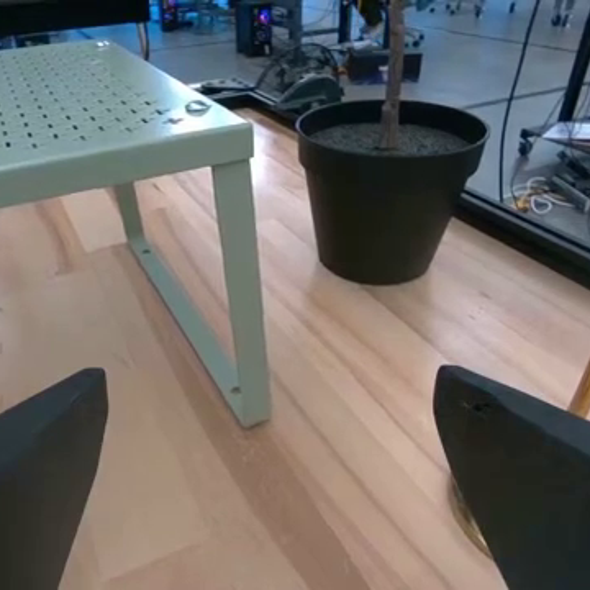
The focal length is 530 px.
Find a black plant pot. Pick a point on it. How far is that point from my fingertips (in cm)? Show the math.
Where the fingertips would meet: at (275, 389), depth ≈ 10.9 cm
Black plant pot: at (382, 195), depth ≈ 31.4 cm
Ahead = object depth − fingertip depth = 31.4 − 10.9 = 20.5 cm
Right of the fingertips ≈ 8.4 cm
Down from the fingertips ≈ -8.0 cm
Straight-line distance = √(ahead² + right² + down²) = √(20.5² + 8.4² + (-8.0)²) = 23.6 cm
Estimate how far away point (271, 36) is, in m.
4.743
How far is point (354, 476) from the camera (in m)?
0.239
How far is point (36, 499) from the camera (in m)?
0.075
